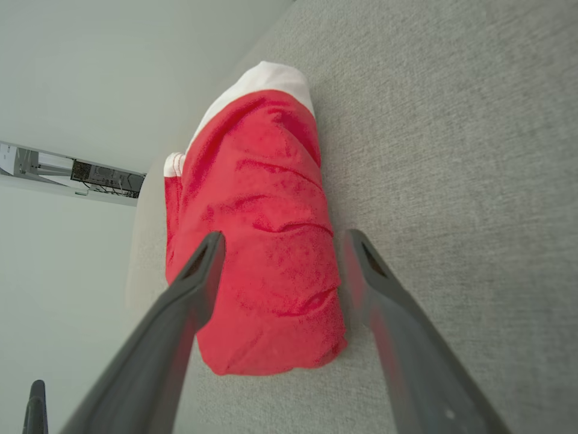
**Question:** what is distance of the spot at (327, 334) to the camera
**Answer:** 144mm

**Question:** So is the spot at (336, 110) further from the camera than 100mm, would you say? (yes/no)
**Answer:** Yes

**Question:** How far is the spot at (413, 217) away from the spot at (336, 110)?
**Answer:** 91mm

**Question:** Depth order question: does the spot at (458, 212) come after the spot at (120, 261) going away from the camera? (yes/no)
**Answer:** No

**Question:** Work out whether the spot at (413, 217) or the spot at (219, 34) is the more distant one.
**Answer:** The spot at (219, 34)

